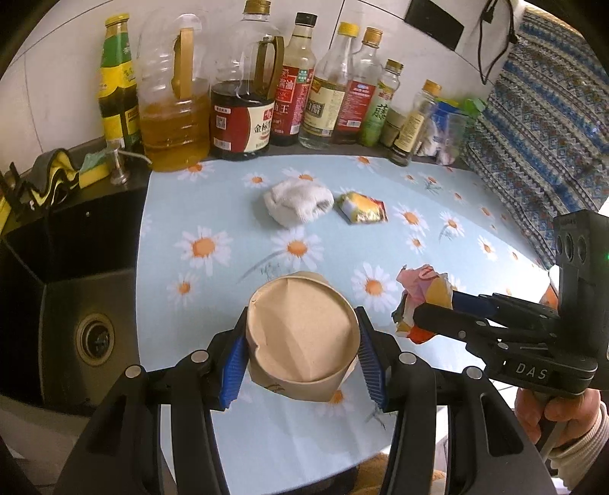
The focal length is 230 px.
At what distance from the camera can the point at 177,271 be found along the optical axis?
0.219m

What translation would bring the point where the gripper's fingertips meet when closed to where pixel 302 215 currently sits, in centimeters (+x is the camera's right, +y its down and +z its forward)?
(-0.3, -7.3, 9.9)

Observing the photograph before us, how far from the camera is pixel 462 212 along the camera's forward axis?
1.359 ft

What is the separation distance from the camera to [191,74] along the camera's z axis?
0.205 meters

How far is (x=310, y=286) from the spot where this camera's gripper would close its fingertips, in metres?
0.035

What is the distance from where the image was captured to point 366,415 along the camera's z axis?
0.176m

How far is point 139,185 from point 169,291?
192mm

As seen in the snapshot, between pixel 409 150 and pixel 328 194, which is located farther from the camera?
pixel 409 150

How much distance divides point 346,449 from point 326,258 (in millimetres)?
205

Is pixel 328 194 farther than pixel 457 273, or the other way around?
pixel 457 273

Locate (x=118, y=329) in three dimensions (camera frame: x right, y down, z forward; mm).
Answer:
(-354, 142, 323)

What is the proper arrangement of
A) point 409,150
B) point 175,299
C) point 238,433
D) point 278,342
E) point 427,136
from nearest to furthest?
1. point 278,342
2. point 238,433
3. point 175,299
4. point 409,150
5. point 427,136

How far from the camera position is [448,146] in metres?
0.499

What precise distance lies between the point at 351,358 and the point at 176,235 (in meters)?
0.236

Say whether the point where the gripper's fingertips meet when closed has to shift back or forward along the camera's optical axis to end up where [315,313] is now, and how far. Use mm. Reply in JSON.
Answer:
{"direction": "back", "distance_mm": 35}

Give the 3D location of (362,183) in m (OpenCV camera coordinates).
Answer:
(0.096, -0.120, 0.376)

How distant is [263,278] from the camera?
0.780 feet

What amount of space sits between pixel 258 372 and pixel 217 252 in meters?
0.181

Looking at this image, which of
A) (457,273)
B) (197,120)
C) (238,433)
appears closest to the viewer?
(238,433)

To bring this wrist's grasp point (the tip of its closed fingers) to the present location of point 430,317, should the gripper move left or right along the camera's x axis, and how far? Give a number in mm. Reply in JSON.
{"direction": "right", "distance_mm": 86}

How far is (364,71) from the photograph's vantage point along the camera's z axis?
1.037 ft

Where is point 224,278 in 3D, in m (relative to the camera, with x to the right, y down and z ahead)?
(-0.082, 0.024, 0.228)

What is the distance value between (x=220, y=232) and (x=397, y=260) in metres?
0.222

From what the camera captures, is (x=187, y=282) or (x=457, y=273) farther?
(x=457, y=273)

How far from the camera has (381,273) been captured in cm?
27.3

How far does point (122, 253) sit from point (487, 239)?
28.59 inches

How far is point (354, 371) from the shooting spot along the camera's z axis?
20.0 cm
